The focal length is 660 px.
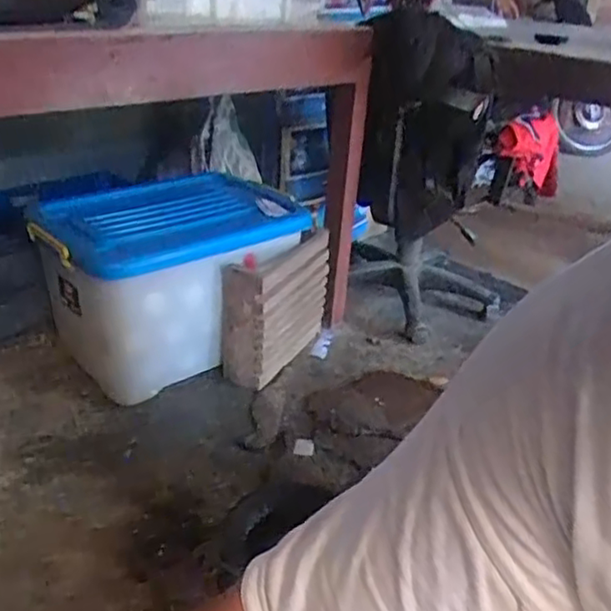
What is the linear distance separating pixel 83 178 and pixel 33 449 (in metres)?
0.93

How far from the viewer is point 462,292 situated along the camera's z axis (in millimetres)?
1847

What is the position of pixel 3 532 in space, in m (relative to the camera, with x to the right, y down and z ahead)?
(-0.509, 0.382, 1.078)

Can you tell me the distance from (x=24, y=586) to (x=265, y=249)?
793 millimetres

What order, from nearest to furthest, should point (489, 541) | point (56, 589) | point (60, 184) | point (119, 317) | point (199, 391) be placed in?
point (489, 541) < point (56, 589) < point (119, 317) < point (199, 391) < point (60, 184)

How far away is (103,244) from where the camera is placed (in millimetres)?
1329

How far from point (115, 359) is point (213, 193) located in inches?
17.85

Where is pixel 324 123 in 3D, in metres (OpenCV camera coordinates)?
(0.049, -0.478, 1.748)

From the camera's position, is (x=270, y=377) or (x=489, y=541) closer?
(x=489, y=541)

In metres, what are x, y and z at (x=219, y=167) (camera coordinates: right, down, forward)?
(-0.216, -0.348, 1.658)

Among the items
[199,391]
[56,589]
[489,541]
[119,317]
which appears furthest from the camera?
[199,391]

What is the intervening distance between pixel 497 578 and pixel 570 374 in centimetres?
8.8

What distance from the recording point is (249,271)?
1.42 metres

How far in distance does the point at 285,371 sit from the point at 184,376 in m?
0.23

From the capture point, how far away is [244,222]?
4.722ft

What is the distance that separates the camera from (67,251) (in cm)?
125.9

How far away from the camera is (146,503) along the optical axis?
3.802 ft

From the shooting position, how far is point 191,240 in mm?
1364

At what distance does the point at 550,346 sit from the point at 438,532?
3.43 inches

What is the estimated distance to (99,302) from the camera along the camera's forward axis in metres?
1.26

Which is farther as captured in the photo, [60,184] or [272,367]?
[60,184]

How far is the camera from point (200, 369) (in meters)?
1.46
